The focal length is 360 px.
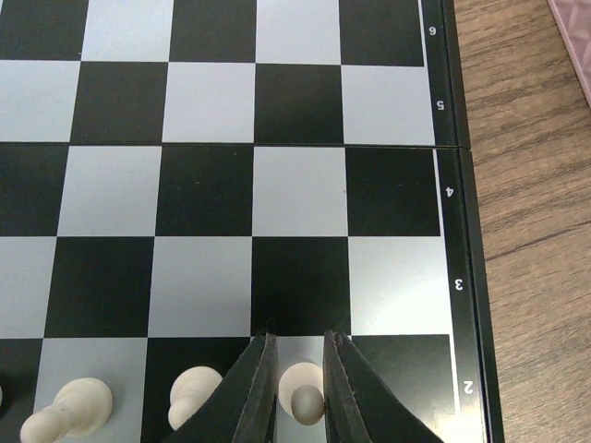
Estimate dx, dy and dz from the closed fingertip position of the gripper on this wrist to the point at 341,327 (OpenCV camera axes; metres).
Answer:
(0.013, -0.002, 0.019)

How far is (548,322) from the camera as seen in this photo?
0.434ft

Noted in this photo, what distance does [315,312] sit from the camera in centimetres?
11.4

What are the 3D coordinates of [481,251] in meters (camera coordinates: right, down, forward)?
(0.062, 0.009, 0.122)

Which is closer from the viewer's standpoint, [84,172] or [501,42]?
[84,172]

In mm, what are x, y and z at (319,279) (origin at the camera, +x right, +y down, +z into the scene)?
(7, 18, 116)

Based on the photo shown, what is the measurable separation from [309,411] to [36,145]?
123 mm

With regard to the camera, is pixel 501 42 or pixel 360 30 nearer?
pixel 360 30

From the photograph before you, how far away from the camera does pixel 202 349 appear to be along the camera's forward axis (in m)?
0.110

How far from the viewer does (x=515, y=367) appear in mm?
128

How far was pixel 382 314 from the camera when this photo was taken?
115 mm

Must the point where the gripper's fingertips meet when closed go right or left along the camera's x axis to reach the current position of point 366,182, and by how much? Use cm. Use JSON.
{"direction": "right", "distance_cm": 2.2}

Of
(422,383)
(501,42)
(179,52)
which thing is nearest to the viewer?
(422,383)

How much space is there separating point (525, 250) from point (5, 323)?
181mm

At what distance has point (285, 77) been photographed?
0.131 metres

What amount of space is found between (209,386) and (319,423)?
35 mm

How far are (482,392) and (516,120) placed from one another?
0.108 m

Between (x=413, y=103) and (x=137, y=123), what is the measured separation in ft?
0.324

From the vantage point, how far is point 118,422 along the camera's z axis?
0.105 metres

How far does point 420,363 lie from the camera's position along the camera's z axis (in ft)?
0.369

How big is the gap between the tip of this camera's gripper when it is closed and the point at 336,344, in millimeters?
16

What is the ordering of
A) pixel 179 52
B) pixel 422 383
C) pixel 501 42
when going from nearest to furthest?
pixel 422 383 → pixel 179 52 → pixel 501 42

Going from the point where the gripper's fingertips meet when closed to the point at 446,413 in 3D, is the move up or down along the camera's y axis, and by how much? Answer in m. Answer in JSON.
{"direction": "down", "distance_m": 0.023}

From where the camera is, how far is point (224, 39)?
0.134 meters

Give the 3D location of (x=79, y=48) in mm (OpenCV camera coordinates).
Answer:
(-80, -65, 131)

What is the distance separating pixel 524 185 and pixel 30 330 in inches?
7.18

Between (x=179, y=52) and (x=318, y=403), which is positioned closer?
(x=318, y=403)
